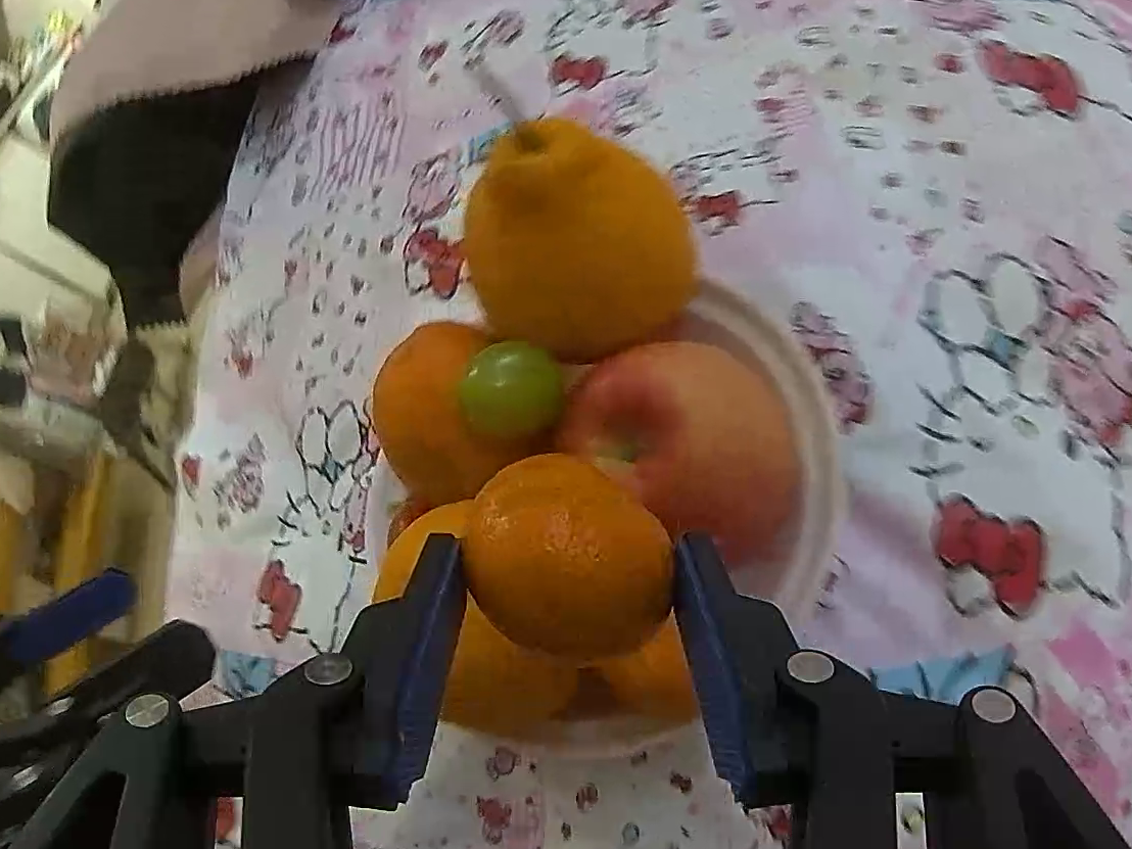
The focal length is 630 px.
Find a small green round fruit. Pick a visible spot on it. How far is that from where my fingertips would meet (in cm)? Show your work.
Where the fingertips would meet: pixel (573, 563), depth: about 12.9 cm
Small green round fruit: pixel (511, 390), depth: about 19.6 cm
Ahead = object depth - fingertip depth = 19.6 - 12.9 = 6.7 cm
Right of the fingertips: about -1.9 cm
Down from the fingertips: about -3.6 cm
Distance = sqrt(ahead^2 + right^2 + down^2) = sqrt(6.7^2 + (-1.9)^2 + (-3.6)^2) = 7.8 cm
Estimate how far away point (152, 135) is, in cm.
39.5
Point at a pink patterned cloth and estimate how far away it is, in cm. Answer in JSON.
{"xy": [999, 36], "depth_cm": 22.0}
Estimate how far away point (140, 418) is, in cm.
149.2
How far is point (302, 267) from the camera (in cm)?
40.7
